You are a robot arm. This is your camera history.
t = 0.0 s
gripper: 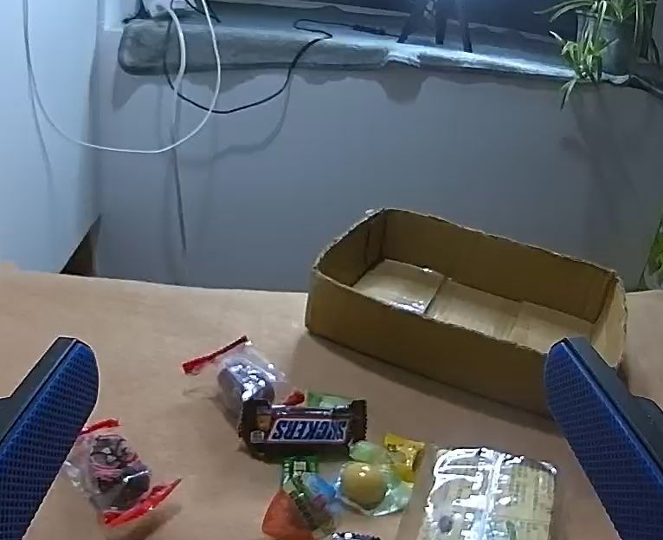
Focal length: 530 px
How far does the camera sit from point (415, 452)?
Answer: 345 mm
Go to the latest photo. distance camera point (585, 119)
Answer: 853 mm
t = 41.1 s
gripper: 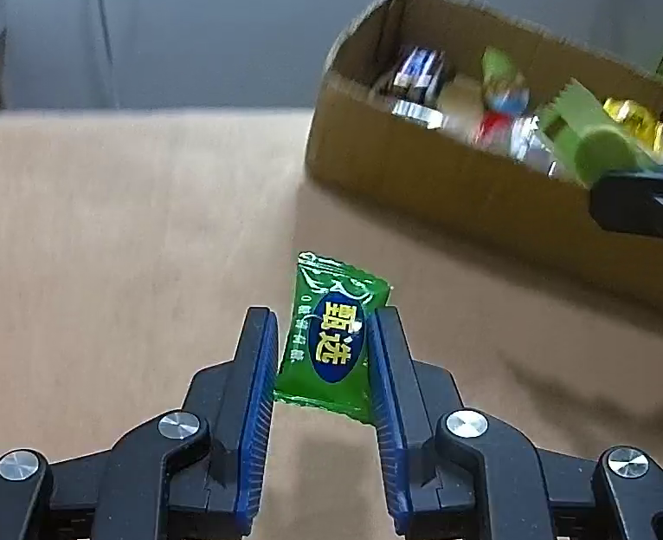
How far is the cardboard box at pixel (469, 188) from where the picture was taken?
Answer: 235 mm
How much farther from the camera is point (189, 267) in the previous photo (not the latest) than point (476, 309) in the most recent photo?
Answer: 695 mm
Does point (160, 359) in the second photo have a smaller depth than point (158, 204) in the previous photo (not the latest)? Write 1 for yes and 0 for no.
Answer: 1
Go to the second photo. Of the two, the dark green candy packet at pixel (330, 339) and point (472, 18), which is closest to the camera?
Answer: the dark green candy packet at pixel (330, 339)
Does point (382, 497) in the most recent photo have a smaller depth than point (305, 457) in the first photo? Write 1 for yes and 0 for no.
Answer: 1
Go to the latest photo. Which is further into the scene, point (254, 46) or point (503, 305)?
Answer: point (254, 46)
